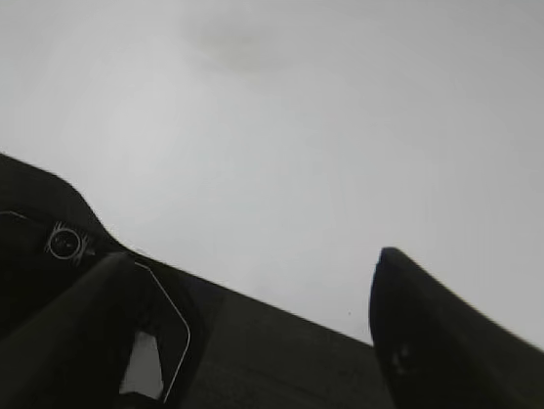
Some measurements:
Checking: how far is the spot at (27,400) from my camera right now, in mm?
66 millimeters.

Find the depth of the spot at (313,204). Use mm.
286 millimeters.

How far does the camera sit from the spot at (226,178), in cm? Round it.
28 centimeters.

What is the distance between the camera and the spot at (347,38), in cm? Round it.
29 centimeters.

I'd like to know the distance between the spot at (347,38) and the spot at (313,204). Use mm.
105 millimeters.

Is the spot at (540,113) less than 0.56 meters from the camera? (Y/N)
Y.

